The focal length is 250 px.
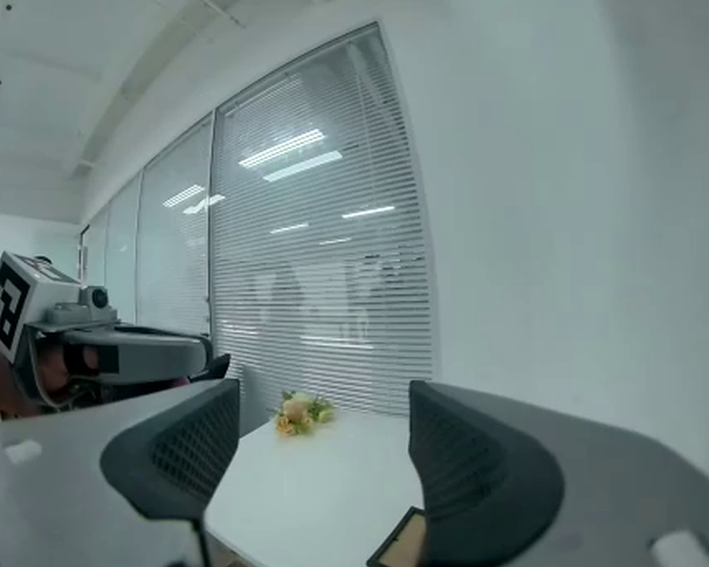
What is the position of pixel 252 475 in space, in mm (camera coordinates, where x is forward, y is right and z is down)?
(538, -247, 507)

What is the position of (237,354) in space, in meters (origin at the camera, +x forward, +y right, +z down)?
(1.184, -0.593, 0.378)

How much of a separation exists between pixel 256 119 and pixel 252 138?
11.4cm

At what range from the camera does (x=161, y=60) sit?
1.523 metres

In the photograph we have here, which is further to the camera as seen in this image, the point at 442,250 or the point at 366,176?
the point at 366,176

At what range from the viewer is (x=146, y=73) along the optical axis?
1.591 m

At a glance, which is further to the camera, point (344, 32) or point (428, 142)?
point (344, 32)

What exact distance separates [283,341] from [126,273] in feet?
6.552

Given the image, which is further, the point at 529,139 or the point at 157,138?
the point at 157,138

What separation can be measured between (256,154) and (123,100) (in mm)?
2832

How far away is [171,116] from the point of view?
1.506m

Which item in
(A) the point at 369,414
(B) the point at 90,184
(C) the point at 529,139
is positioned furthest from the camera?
(B) the point at 90,184

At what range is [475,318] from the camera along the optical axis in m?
0.773

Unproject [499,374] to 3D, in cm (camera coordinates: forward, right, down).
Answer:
(74.4, 46.5, 29.3)

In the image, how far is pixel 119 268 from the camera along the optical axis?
1873mm

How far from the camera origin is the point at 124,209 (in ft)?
6.106

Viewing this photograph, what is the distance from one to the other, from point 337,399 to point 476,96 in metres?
1.258

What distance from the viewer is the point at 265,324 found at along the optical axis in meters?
1.109

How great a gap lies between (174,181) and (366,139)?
1.471 metres

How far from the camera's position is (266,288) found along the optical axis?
3.617 feet

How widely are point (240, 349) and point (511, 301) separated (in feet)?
3.868

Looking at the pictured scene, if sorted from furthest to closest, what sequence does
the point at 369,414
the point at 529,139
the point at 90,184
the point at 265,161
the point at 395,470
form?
1. the point at 90,184
2. the point at 265,161
3. the point at 369,414
4. the point at 529,139
5. the point at 395,470

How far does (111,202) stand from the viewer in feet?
6.870
